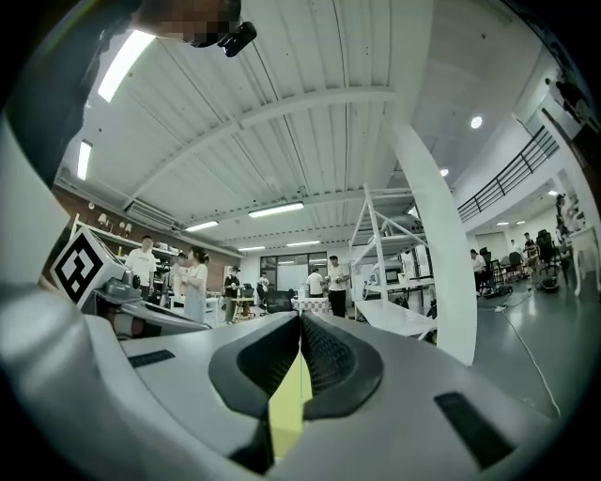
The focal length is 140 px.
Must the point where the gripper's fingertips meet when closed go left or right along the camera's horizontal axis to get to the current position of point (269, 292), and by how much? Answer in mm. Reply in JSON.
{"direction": "left", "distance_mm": 532}

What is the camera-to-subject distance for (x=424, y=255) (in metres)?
5.167

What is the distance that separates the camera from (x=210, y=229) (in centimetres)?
434.5

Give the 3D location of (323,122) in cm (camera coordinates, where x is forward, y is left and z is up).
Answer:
(142.7, -27.3, 144.0)

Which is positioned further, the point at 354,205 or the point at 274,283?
the point at 274,283

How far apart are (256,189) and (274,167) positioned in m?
0.696

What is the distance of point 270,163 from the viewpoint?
6.799ft

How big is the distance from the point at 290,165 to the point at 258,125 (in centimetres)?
81.4

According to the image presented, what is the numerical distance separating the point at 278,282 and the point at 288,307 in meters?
2.572

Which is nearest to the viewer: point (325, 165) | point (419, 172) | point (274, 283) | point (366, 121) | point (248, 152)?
point (419, 172)

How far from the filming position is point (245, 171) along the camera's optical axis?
218.3cm

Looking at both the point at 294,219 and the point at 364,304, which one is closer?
the point at 364,304

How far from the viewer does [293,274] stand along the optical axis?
4849mm

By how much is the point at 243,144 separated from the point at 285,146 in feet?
1.947

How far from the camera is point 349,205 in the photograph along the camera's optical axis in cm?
334.9

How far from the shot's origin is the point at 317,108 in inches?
49.44

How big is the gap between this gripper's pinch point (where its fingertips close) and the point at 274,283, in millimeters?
4990

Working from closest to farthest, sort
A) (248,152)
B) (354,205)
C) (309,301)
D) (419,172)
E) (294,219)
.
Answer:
1. (419,172)
2. (248,152)
3. (309,301)
4. (354,205)
5. (294,219)

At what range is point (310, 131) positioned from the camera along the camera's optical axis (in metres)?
1.558

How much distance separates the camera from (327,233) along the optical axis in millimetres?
4782

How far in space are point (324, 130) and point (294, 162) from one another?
708 mm

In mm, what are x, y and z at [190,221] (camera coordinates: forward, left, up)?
(3645, 3368, 586)

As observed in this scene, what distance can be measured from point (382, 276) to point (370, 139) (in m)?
1.827

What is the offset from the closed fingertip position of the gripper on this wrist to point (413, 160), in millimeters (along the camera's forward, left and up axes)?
(875, -1025, 781)

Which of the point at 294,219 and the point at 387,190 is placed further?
the point at 294,219

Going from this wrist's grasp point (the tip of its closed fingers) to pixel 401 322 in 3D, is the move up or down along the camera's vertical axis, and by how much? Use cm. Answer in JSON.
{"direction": "down", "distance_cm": 76.7}

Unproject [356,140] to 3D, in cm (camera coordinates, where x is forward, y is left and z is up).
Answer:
(165.1, -76.4, 138.6)
